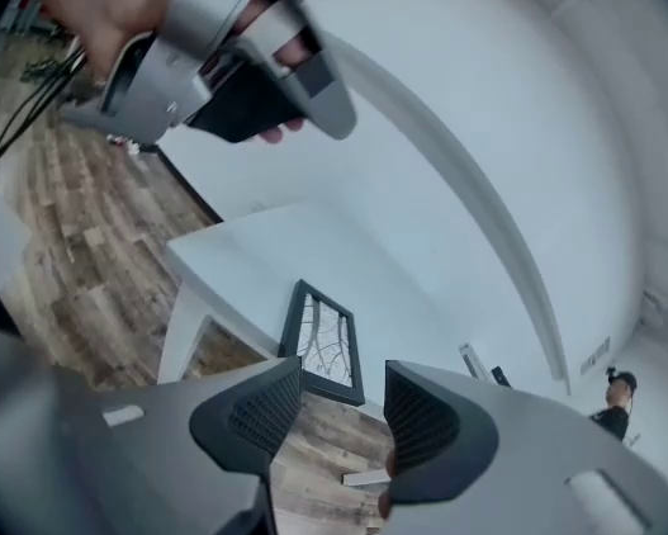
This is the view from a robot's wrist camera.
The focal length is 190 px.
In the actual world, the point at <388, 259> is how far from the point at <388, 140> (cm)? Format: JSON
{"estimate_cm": 67.0}

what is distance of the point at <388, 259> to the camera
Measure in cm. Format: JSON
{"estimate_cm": 97.7}

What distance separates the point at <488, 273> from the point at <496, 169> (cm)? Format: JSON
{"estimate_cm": 65.9}

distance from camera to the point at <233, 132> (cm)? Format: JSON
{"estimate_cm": 11.9}

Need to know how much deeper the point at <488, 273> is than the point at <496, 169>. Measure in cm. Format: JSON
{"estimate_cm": 29.7}

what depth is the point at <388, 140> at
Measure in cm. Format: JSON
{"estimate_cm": 92.9}

